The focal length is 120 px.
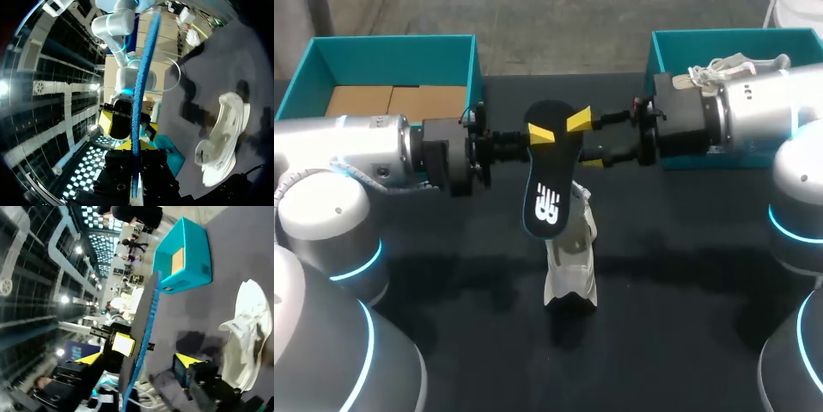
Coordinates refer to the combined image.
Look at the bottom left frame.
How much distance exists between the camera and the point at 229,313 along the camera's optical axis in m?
0.28

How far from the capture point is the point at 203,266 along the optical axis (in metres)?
0.36

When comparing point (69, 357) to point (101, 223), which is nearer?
point (69, 357)

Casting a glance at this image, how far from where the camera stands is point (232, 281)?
274mm

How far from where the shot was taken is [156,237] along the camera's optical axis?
389.1 cm

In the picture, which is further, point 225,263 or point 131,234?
point 131,234

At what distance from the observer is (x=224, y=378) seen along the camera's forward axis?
0.17 m

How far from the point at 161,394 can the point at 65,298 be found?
23.723 ft

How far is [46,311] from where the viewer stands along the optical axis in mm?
4550

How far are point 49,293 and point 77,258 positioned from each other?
3029 millimetres

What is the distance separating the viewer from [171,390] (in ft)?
1.52

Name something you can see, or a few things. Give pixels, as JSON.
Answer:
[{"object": "insole", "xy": [142, 325]}, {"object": "box", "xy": [183, 263]}, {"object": "white shoe", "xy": [248, 331]}]

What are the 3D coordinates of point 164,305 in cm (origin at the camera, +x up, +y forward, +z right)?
(2.3, 79.1, 18.9)

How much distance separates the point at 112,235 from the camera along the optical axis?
6.10 m

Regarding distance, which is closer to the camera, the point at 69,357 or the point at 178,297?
the point at 178,297

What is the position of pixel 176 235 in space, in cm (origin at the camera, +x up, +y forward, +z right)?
(40.3, 51.3, 21.1)

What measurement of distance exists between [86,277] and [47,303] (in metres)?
3.40

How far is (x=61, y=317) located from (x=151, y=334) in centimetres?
690.2
